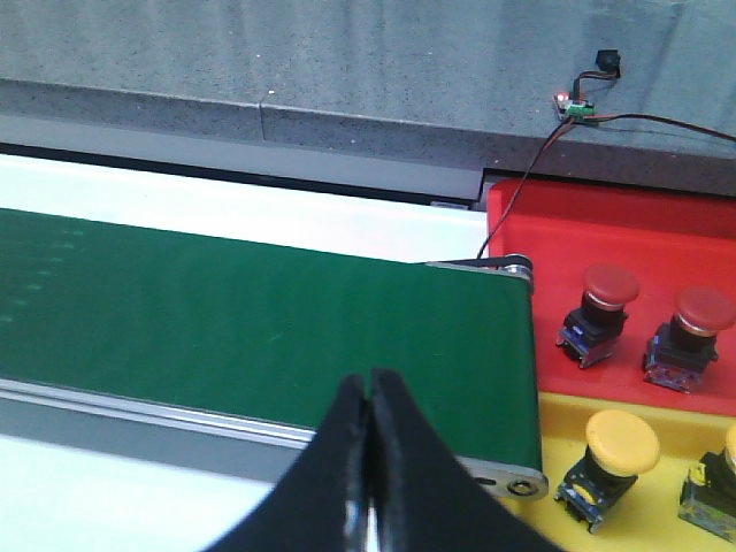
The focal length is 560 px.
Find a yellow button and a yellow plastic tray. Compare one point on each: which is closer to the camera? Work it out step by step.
Yellow button: at (622, 442), depth ≈ 30.9 cm
Yellow plastic tray: at (642, 522), depth ≈ 35.6 cm
Comparison: 30.9 < 35.6
Closer: yellow button
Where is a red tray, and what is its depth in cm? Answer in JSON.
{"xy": [673, 238], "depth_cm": 56.3}
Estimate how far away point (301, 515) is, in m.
0.07
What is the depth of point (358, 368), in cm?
34.9
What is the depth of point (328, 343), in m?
0.36
